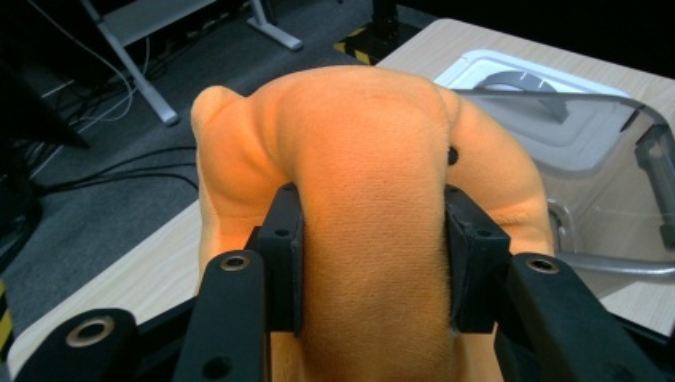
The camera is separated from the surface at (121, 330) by 5.6 centimetres.
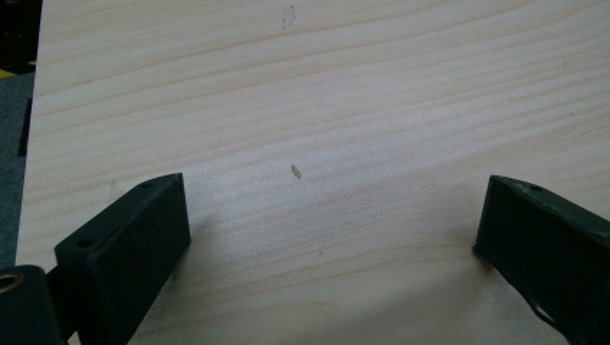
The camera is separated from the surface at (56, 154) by 11.3 centimetres.
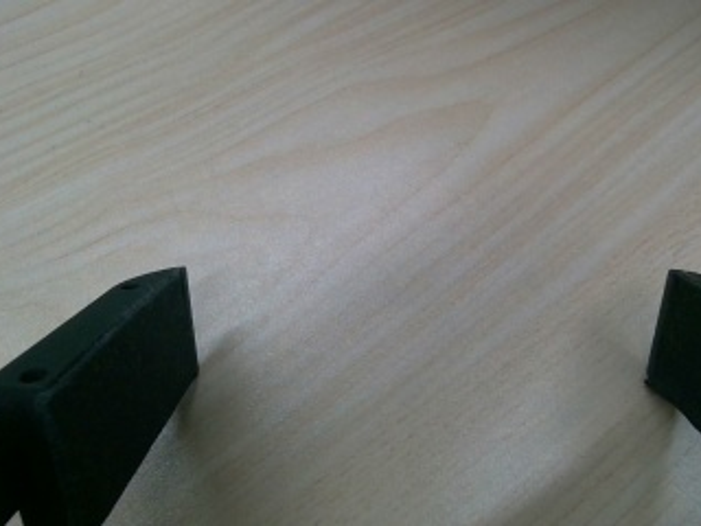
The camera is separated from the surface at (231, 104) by 13.3 centimetres.
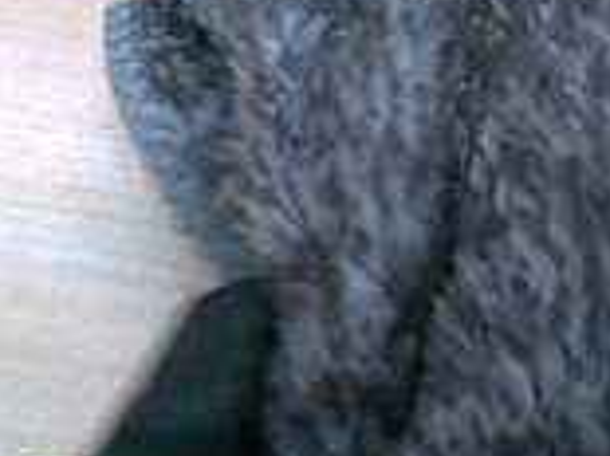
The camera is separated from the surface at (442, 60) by 8.9 centimetres.
